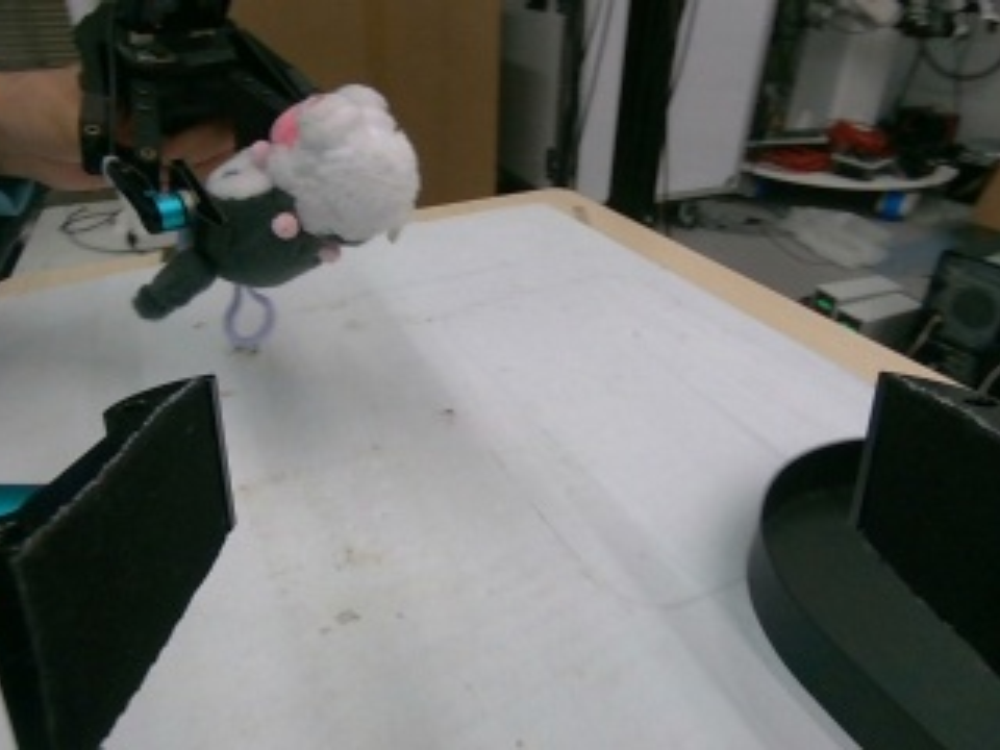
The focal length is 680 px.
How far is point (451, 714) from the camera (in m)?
0.24
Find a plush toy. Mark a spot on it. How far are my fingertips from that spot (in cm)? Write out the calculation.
Where the fingertips would meet: at (523, 413), depth ≈ 11.2 cm
Plush toy: at (314, 192), depth ≈ 24.5 cm
Forward = object depth − fingertip depth = 24.5 − 11.2 = 13.3 cm
Right of the fingertips ≈ -6.5 cm
Down from the fingertips ≈ -7.2 cm
Distance = √(forward² + right² + down²) = √(13.3² + (-6.5)² + (-7.2)²) = 16.5 cm
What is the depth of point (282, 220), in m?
0.25
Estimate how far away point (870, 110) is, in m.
2.75
